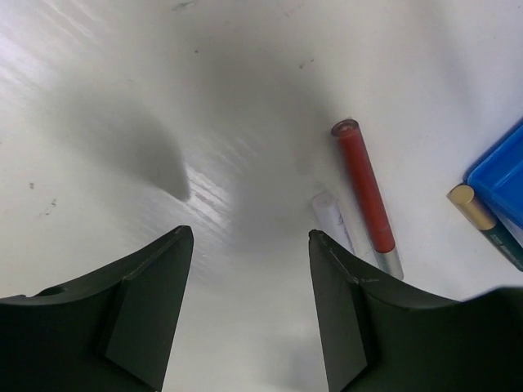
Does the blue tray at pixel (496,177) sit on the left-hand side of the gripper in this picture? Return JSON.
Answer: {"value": false}
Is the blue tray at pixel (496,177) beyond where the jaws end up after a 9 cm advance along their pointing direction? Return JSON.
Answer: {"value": false}
